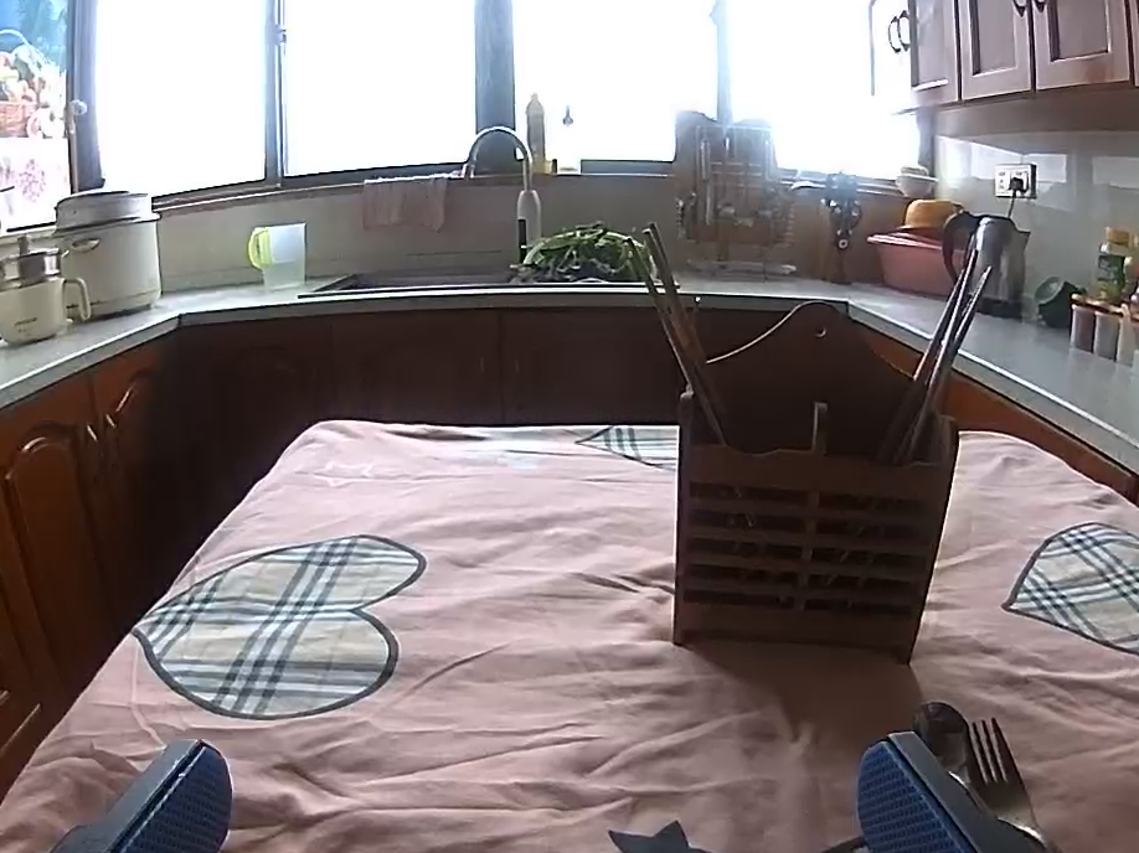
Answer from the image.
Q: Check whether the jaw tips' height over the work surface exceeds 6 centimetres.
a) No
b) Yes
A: b
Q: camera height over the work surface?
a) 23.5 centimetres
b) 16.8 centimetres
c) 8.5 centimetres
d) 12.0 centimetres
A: a
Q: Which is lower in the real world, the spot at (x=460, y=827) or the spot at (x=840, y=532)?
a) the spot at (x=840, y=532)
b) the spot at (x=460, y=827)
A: b
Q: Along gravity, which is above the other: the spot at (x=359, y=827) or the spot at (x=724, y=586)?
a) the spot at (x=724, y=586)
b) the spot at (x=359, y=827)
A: a
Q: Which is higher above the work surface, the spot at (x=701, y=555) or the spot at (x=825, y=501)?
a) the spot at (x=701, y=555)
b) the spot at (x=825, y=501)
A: b
